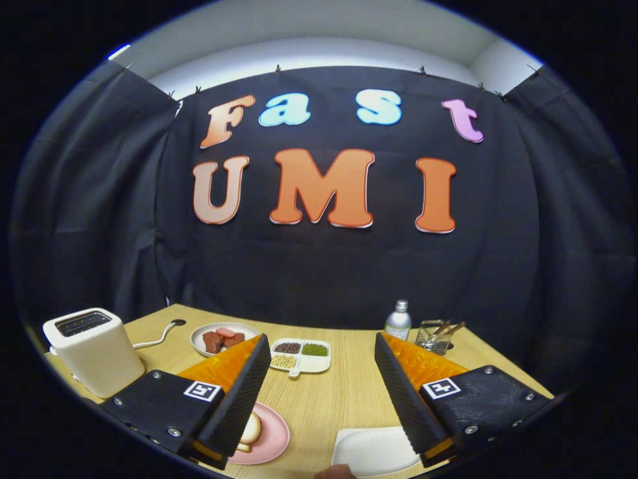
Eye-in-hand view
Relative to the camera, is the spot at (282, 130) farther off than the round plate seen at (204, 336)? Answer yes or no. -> yes
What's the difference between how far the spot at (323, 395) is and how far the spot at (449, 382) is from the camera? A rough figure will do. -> 0.27 m
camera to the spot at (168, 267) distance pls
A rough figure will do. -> 0.93 m
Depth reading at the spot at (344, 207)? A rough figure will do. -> 0.75 m
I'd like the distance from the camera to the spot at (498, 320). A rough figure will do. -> 0.64 m
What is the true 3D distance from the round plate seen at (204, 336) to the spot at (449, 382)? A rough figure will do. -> 0.63 m
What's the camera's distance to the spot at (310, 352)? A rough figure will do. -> 0.49 m
